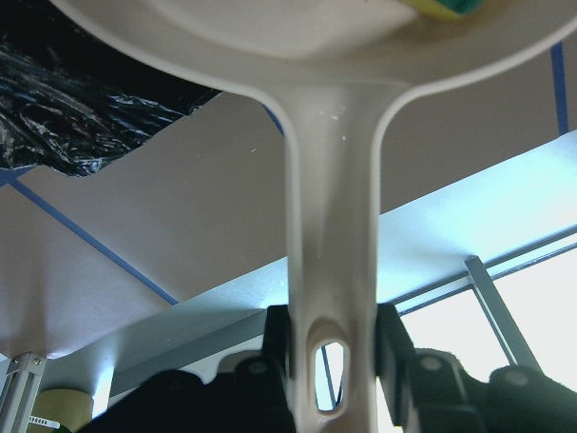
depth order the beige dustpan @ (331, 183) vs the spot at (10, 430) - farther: the spot at (10, 430)
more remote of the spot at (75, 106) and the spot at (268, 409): the spot at (75, 106)
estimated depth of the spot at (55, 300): 20.7in
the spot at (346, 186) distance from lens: 5.7in
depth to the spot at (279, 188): 17.7in
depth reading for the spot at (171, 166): 16.3in
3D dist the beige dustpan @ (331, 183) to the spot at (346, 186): 0.2in
